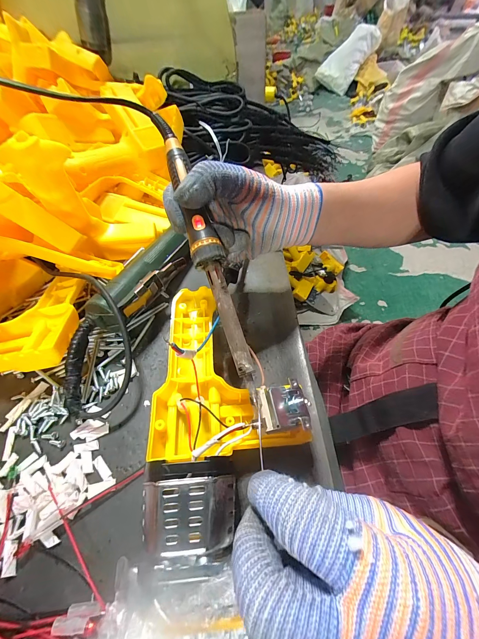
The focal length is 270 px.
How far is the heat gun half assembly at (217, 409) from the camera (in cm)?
21.8
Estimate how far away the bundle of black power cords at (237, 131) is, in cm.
52.3
